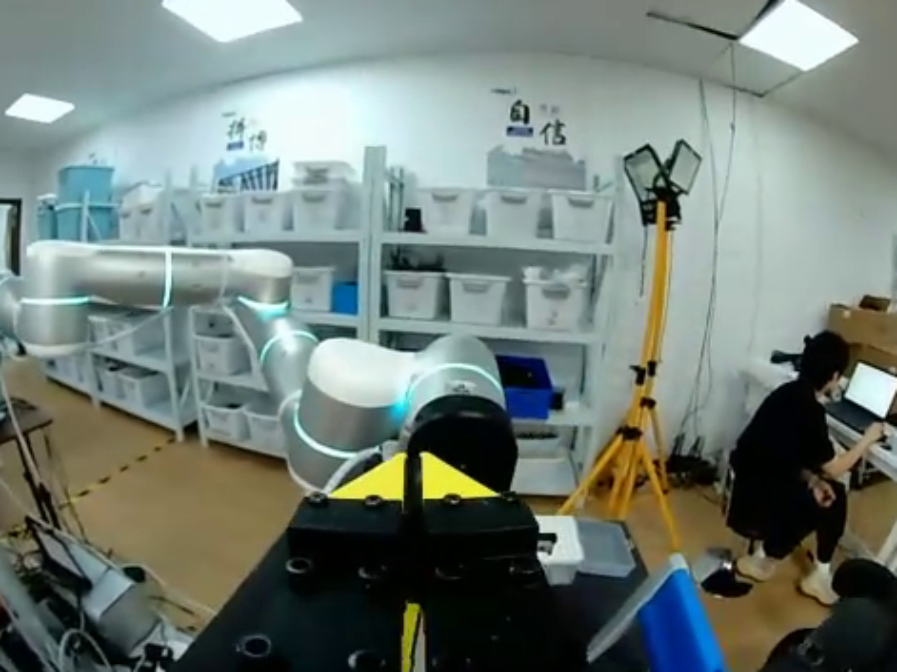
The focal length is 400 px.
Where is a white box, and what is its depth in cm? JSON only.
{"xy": [477, 296], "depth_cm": 184.8}
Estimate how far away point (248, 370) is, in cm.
232.5
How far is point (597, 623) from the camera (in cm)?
43.3
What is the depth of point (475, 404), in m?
0.23
